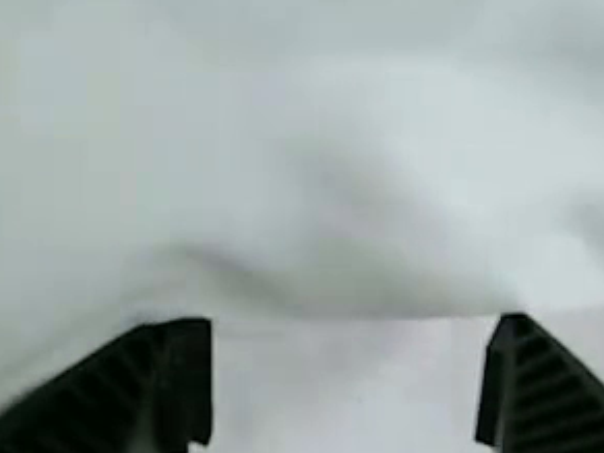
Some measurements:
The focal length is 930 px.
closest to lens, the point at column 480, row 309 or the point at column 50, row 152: point at column 50, row 152
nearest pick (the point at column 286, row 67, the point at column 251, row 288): point at column 286, row 67
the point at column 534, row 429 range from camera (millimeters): 112
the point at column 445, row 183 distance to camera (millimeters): 131
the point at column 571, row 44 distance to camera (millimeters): 122
